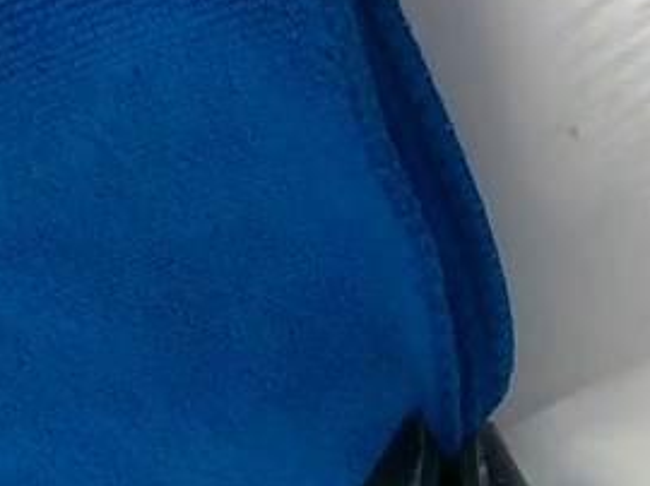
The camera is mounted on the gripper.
point [362, 390] z distance from camera:
14.2 centimeters
distance between point [362, 390] and point [54, 366]:
4.6 centimeters
point [564, 330] to point [516, 390] dist:
1.3 centimeters
Euclidean distance point [335, 193] to point [566, 90]:
3.3 centimeters
measured depth of point [564, 330]:
14.0 centimeters
